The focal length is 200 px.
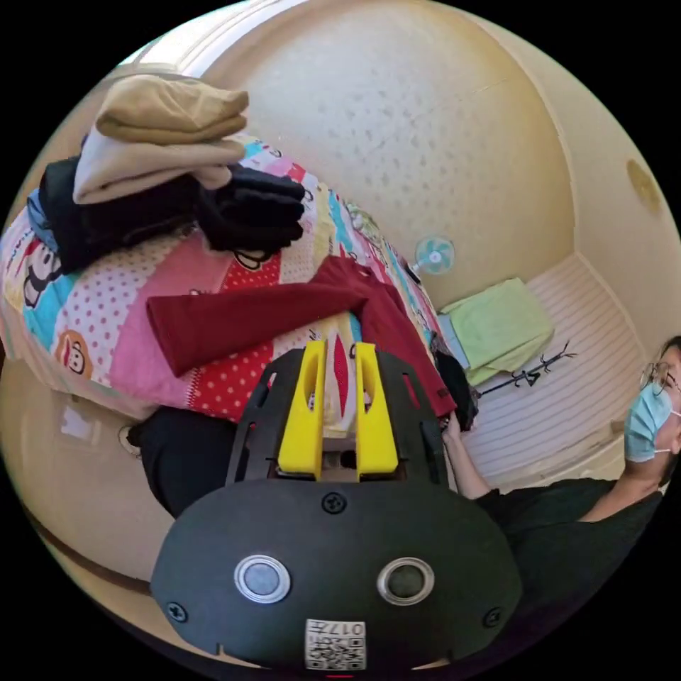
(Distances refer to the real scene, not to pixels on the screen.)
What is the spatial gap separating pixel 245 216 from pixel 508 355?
2.578 metres

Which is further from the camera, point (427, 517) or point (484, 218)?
point (484, 218)

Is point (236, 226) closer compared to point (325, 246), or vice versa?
point (236, 226)

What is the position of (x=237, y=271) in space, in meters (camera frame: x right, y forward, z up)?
(-0.204, 0.338, 0.147)

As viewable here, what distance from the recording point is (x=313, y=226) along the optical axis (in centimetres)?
68.6

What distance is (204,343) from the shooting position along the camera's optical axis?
22.6cm

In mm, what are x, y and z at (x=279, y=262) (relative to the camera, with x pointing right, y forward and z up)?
(-153, 441, 203)

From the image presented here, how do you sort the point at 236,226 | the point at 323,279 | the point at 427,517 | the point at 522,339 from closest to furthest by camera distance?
the point at 427,517, the point at 236,226, the point at 323,279, the point at 522,339

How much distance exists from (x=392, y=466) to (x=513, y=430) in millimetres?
2891

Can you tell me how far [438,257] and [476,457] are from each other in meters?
2.430

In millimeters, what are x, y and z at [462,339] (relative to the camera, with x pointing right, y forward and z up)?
(1447, 2182, 99)

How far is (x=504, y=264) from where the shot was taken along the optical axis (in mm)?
1825

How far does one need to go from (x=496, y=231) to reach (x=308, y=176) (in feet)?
6.147

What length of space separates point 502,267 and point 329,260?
8.070ft

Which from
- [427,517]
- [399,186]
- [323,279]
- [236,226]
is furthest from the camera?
[399,186]

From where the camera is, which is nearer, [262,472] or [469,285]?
[262,472]

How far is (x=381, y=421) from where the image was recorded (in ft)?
0.252

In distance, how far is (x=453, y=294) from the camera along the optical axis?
7.468 ft

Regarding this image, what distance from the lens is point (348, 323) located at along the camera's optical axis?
50.6 centimetres

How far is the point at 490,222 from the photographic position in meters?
1.411

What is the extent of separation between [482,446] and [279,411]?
9.629 ft

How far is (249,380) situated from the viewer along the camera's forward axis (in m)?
0.264

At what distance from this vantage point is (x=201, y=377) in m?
0.218
